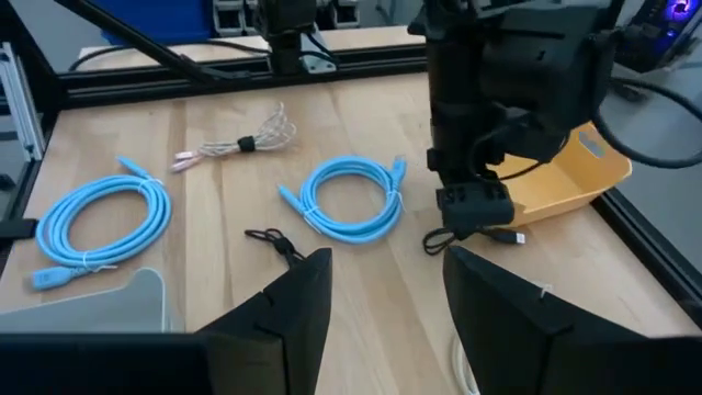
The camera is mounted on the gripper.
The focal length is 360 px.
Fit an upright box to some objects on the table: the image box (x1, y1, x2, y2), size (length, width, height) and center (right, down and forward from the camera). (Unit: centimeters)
- coiled blue cable: [33, 157, 171, 291], [15.8, 12.8, 1.9], [-29.2, 3.4, 41.1] cm
- white cable bundle: [171, 103, 296, 172], [18.1, 5.8, 1.8], [-16.5, -7.7, 51.2] cm

